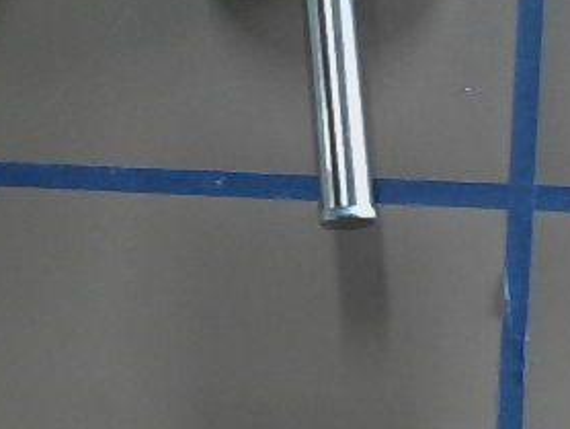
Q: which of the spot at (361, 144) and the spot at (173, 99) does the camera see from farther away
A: The spot at (173, 99) is deeper.
